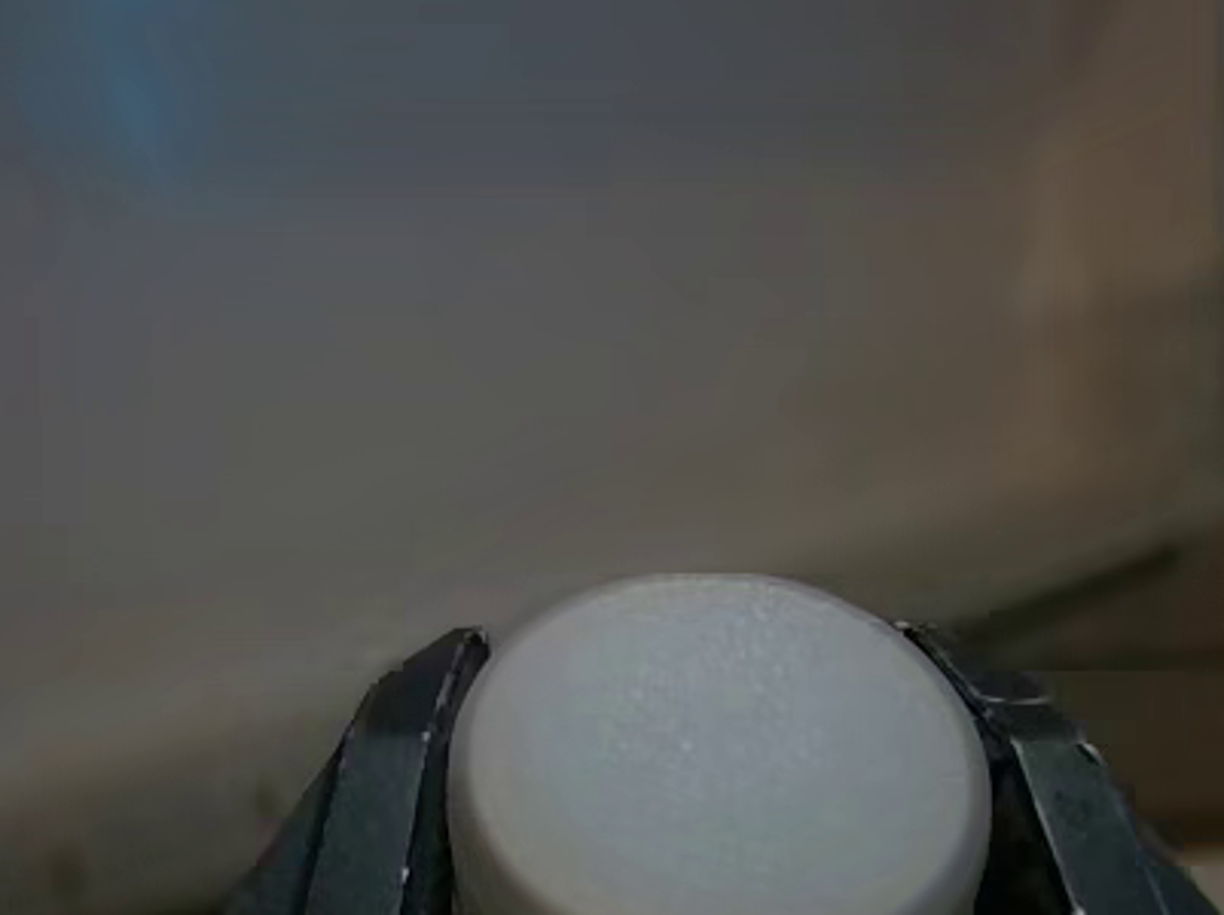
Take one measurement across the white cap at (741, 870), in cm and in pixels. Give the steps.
Physical size ≈ 3.2 cm
Edge pixels: (456, 870), (981, 870)
Size in pixels = 981 - 456 = 525 px
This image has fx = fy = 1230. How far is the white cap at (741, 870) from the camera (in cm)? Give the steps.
Distance from the camera = focal length × physical size / size in pixels = 1230 × 3.2 / 525 = 7.5 cm
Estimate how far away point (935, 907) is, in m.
0.072
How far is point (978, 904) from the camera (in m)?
0.079
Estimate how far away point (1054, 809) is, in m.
0.074
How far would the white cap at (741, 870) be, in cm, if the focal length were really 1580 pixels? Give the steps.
Distance from the camera = focal length × physical size / size in pixels = 1580 × 3.2 / 525 = 9.6 cm
